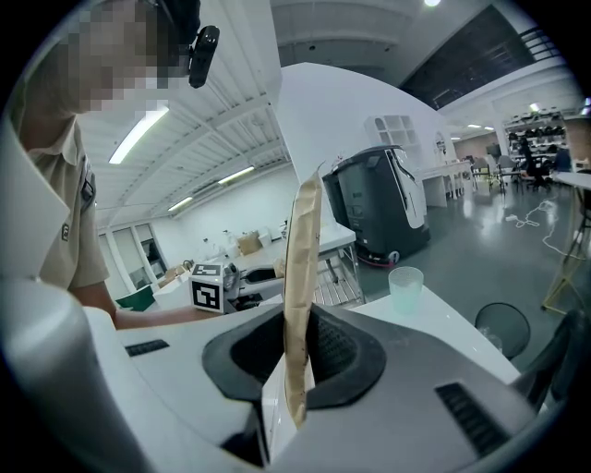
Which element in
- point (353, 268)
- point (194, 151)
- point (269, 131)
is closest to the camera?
point (353, 268)

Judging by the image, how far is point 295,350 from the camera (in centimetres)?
8.5

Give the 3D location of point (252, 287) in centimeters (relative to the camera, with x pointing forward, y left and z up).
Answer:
(24.7, 8.5, -10.0)

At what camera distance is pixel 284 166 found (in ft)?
15.788

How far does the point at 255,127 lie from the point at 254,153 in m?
1.020

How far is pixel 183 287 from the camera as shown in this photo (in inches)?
73.67

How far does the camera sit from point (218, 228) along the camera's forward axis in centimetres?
521.4

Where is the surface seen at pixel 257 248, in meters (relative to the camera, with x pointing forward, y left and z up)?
(4.962, 1.476, -0.514)

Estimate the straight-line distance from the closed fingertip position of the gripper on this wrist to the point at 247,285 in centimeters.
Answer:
17.6

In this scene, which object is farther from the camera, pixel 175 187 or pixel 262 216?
pixel 262 216

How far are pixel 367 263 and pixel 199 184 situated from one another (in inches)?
184.21

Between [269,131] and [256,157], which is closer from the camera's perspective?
[269,131]

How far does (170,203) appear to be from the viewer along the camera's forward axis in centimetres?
379.3

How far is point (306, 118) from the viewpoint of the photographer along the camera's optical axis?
1971 millimetres

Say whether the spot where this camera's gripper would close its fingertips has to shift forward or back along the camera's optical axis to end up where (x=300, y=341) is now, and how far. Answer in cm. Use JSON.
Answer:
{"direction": "back", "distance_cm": 2.2}

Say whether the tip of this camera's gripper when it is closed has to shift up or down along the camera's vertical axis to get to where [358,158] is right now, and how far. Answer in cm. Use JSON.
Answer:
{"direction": "up", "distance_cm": 68.7}

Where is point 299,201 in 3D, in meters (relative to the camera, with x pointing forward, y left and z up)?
(0.102, -0.002, 0.025)

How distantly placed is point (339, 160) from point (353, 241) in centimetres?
91.2

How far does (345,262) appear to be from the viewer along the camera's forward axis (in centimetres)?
154.1

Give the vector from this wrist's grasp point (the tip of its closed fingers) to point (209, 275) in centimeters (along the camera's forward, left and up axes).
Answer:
(10.8, 14.7, -1.8)

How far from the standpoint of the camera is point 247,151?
332.7 centimetres

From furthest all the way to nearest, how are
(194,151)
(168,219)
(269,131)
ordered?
(168,219) → (269,131) → (194,151)

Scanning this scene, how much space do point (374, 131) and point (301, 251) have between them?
295.1cm

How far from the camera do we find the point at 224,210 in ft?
16.673

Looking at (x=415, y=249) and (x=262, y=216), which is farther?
(x=262, y=216)

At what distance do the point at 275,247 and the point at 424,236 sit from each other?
414.7 centimetres

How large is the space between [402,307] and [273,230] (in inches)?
207.19
